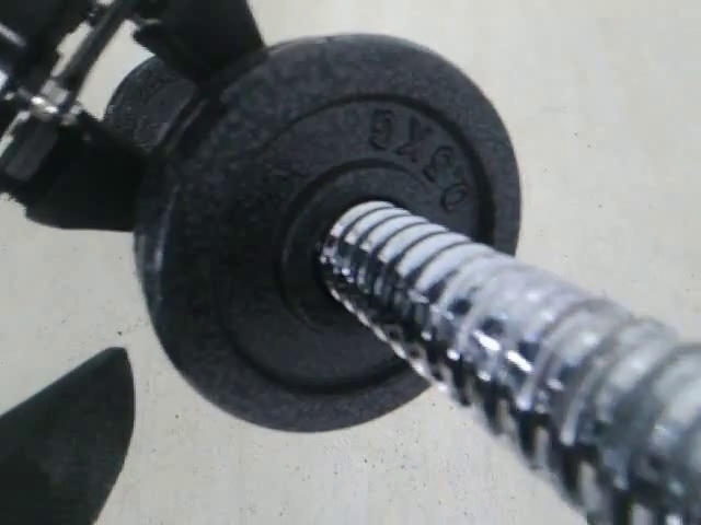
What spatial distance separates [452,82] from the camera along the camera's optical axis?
116 mm

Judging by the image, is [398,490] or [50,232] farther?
[50,232]

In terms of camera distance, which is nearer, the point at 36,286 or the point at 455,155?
the point at 455,155

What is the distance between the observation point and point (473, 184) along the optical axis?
127 mm

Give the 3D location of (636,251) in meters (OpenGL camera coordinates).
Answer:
(0.173, -0.007, -0.327)

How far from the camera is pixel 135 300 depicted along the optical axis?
0.29 metres

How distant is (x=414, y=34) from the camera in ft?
1.35

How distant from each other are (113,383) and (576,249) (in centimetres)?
28.9

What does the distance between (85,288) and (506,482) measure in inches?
9.37

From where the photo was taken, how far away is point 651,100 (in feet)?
1.28

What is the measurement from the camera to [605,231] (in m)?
0.33

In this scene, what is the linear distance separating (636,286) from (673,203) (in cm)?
7.0

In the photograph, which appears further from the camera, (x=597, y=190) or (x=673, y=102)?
(x=673, y=102)

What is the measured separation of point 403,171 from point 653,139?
0.33m

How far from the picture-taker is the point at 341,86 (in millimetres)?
106

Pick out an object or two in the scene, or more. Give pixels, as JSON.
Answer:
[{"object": "chrome thread", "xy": [492, 349]}, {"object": "plate", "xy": [329, 220]}]

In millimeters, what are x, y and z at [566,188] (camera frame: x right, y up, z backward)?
(140, 33, -347)

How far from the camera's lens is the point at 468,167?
12.5cm
